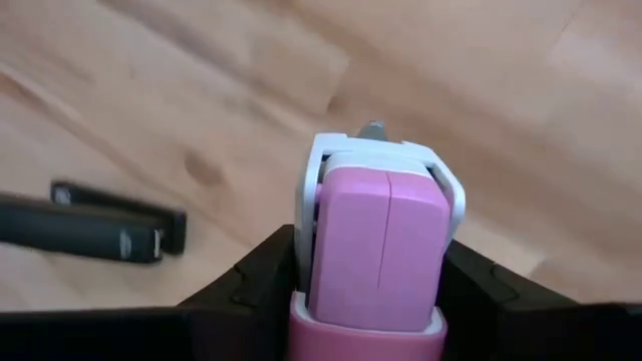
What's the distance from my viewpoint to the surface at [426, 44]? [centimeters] About 18.0 centimeters.
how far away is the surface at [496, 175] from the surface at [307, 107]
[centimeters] Around 11.7 centimeters.
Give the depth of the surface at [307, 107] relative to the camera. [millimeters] About 203 millimeters from the camera.
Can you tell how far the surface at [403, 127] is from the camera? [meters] It's roughly 0.189 meters from the lens.
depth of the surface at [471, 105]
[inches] About 7.0 inches from the camera.
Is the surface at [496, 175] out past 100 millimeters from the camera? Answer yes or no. yes
